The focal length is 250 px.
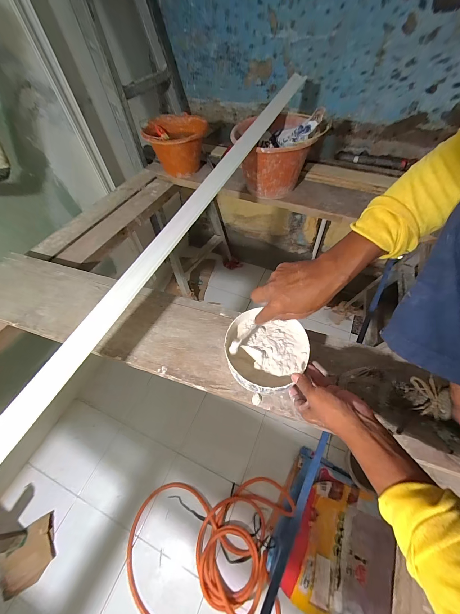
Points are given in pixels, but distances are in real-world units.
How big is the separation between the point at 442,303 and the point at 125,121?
1404 millimetres

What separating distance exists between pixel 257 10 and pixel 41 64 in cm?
91.4

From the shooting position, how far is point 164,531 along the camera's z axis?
4.160ft

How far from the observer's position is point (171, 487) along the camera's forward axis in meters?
1.349

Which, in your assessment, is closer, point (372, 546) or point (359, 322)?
point (372, 546)

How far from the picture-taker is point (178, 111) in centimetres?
147.6

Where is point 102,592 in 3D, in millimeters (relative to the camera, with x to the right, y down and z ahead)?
(-594, 1329, 1144)

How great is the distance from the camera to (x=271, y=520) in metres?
1.255

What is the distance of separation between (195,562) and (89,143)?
6.858ft

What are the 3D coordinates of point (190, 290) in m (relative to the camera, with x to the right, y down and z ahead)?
(-0.304, -0.126, 1.894)

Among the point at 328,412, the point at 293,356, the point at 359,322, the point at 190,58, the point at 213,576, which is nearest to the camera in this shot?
the point at 328,412

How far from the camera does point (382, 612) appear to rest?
3.509ft

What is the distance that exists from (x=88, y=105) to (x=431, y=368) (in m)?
1.614

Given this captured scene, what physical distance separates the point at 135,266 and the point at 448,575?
61.1 cm

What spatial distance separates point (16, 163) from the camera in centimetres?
98.0

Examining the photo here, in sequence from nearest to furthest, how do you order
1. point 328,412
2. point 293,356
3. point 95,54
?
1. point 328,412
2. point 293,356
3. point 95,54

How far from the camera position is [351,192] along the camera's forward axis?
94.4 cm

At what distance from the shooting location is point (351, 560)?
1.164 meters

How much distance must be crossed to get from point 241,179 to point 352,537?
5.762 feet

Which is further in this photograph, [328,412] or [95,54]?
[95,54]

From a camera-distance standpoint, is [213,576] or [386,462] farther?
[213,576]

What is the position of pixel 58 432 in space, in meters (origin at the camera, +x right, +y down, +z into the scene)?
(-1.045, 0.768, 1.500)

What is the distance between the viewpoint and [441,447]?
0.403 m
